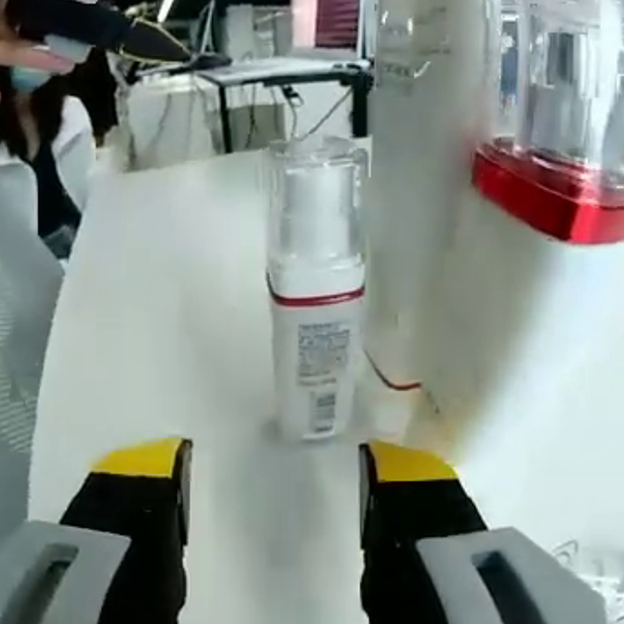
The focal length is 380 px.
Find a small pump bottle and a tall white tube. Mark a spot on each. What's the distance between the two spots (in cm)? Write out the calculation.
Small pump bottle: pixel (315, 292), depth ≈ 10.9 cm
Tall white tube: pixel (422, 160), depth ≈ 10.0 cm
Difference across the image ≈ 4.9 cm
Depth difference = 10.9 - 10.0 = 0.9 cm
Total distance = sqrt(difference across the image^2 + depth difference^2) = sqrt(4.9^2 + 0.9^2) = 5.0 cm
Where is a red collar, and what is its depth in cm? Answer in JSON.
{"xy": [561, 199], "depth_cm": 5.6}
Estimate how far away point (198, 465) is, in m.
0.149
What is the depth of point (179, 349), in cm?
21.3
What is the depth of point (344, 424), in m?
0.147
